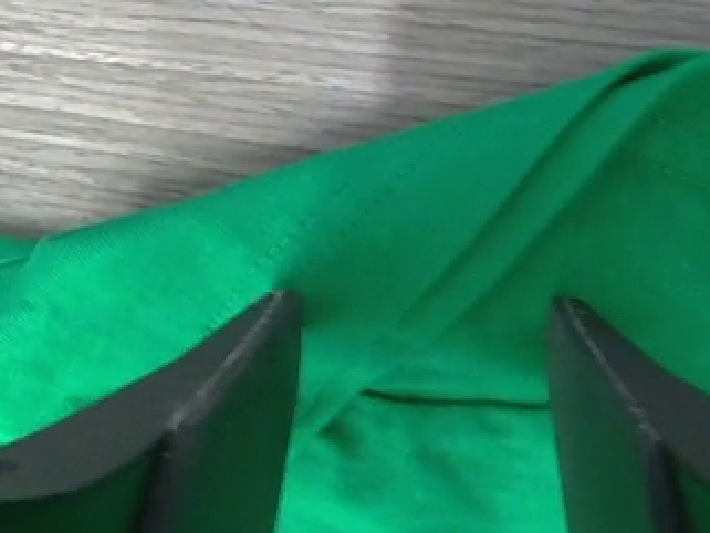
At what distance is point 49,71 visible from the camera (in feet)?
0.58

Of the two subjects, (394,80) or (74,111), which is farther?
(74,111)

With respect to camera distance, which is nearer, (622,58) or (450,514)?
(622,58)

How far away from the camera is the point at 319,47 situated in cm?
15.8

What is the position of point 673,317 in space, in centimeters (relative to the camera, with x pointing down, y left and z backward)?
(0.9, -5.6, -14.7)

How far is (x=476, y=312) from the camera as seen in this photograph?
0.520ft

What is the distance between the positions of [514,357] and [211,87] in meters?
0.08

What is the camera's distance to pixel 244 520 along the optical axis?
0.354 feet

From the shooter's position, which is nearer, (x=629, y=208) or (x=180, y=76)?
(x=629, y=208)

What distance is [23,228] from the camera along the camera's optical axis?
0.629ft

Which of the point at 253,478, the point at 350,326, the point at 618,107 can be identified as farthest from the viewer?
the point at 350,326

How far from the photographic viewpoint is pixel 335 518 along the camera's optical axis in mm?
180

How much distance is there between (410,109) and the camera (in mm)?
157

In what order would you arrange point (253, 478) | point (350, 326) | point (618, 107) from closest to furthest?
point (253, 478)
point (618, 107)
point (350, 326)

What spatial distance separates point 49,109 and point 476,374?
0.332 ft

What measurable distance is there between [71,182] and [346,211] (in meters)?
0.06

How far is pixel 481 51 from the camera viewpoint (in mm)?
149

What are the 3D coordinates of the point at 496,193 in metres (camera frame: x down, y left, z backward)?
(-0.013, -0.025, -0.149)

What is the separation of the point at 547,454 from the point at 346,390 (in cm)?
4.1

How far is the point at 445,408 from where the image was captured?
16.8 centimetres

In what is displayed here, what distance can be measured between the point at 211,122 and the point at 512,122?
6.0 cm

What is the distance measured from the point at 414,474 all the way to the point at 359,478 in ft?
0.04

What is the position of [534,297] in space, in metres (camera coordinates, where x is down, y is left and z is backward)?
(0.006, -0.033, -0.155)
